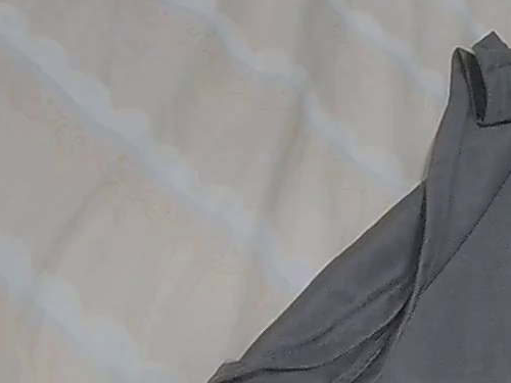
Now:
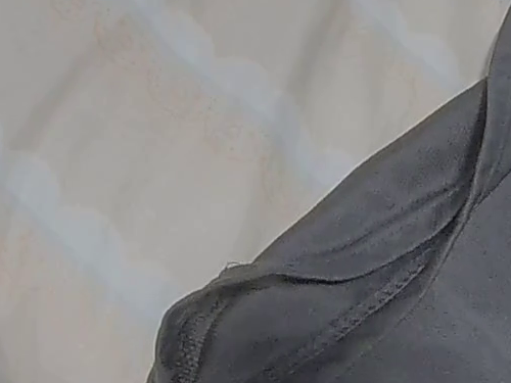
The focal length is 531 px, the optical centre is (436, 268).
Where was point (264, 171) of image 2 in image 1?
[246, 279]
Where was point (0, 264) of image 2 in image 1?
[36, 368]
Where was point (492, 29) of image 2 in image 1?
[429, 134]
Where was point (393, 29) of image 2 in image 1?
[345, 144]
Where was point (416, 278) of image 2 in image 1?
[376, 358]
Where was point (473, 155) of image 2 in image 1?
[417, 251]
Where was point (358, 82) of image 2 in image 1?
[318, 195]
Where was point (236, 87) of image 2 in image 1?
[219, 209]
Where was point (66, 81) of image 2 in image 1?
[78, 212]
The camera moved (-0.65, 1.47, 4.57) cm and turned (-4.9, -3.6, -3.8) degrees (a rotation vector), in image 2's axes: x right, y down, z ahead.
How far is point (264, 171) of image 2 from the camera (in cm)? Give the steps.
In image 1: (246, 279)
Lens distortion: too large to triangulate
Estimated depth ≈ 18.1 cm
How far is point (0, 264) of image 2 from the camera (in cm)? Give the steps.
In image 1: (36, 368)
Lens distortion: too large to triangulate
Estimated depth ≈ 14.0 cm
